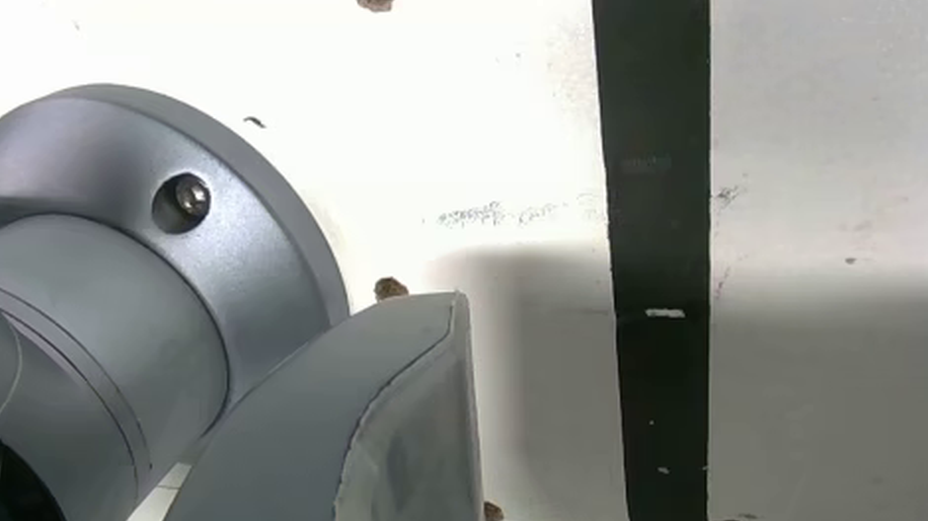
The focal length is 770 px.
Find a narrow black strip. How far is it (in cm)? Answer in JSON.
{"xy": [656, 253], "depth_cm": 15.8}
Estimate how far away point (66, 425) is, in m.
0.141
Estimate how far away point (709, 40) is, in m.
0.133
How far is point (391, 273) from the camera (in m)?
0.180
